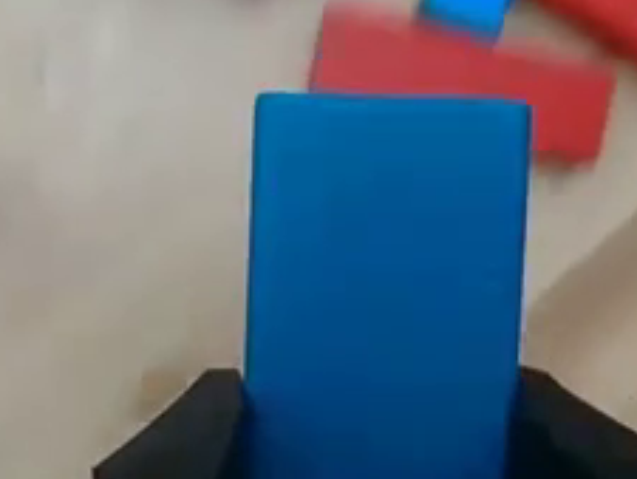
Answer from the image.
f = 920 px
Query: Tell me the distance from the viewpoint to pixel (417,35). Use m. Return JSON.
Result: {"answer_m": 0.273}
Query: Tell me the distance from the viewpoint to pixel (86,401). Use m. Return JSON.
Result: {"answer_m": 0.275}
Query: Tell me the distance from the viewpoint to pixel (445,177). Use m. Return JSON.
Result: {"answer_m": 0.096}
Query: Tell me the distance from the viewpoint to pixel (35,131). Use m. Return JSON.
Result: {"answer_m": 0.272}
